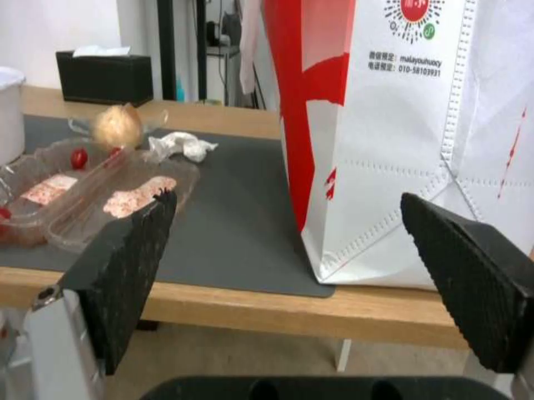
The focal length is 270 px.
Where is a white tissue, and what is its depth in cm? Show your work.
Location: (177, 142)
Edge pixels: (149, 145), (215, 148)
Span in the image = sqrt((215 - 149)**2 + (148 - 145)**2) = 66 px
Physical span ~ 12.3 cm
Distance = focal length * physical span / span in the image = 270 * 12.3 / 66 = 50.3 cm
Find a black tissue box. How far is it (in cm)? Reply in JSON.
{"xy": [119, 79], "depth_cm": 73.7}
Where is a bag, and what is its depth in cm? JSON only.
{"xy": [406, 95], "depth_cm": 21.9}
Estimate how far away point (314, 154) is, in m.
0.254
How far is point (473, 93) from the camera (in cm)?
21.4
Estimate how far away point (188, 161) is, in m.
0.484
